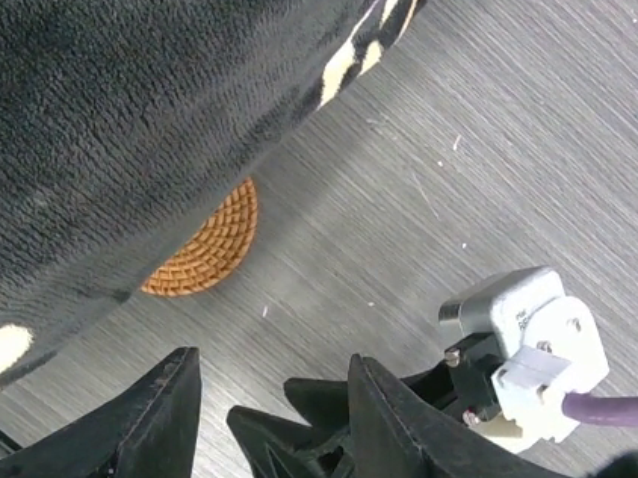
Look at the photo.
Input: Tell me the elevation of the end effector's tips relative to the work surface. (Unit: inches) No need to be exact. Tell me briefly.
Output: I'd estimate 9 in.
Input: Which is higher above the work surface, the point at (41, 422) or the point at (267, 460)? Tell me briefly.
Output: The point at (267, 460) is higher.
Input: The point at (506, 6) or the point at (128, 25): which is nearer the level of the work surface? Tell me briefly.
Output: It's the point at (506, 6).
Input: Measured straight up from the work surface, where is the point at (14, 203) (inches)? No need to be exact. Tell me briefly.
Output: Its height is 9 in.
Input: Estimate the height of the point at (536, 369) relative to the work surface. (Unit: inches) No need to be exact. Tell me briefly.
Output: It's 9 in up.
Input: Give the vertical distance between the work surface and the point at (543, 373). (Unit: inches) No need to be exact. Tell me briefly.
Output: Its height is 9 in.
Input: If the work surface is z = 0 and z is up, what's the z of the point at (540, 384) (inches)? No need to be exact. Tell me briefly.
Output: It's 9 in up.
